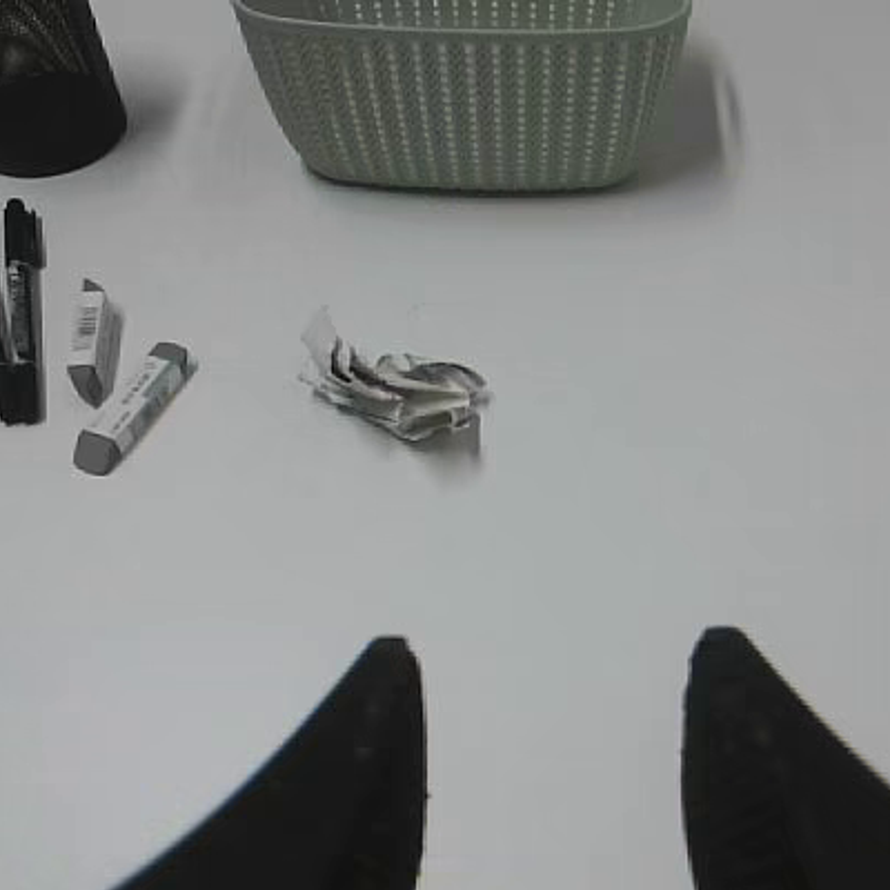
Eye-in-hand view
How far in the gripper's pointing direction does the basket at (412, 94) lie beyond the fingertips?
15.9 in.
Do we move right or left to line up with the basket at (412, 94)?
Left.
